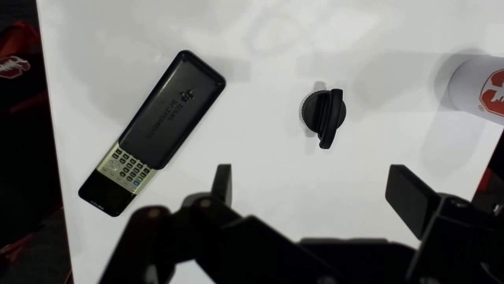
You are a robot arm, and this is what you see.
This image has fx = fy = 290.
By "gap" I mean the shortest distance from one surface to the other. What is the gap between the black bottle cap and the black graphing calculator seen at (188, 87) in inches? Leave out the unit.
5.1
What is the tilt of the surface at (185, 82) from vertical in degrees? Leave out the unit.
87
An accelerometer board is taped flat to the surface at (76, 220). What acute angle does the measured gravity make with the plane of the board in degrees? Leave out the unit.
90
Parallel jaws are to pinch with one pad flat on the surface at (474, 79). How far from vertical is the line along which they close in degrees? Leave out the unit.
88
